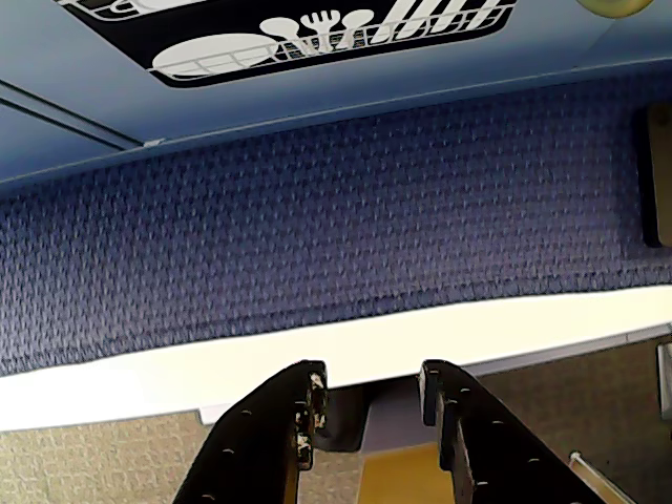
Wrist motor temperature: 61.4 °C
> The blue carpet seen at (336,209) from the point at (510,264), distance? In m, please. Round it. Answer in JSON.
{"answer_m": 0.10}
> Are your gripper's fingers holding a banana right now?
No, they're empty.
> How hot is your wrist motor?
My wrist motor is at 61.4 °C.
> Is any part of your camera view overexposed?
Yes, the pale strip along the near edge of the woven mat is washed out to nearly pure white.
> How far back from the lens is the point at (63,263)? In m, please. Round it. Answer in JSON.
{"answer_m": 0.37}
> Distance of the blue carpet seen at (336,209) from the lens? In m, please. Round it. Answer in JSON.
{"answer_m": 0.36}
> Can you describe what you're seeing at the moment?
I see my two dark gripper fingers over the edge of a white surface covered by a dark blue woven mat, with a blue panel printed with kitchen utensils behind it and a tan floor below.
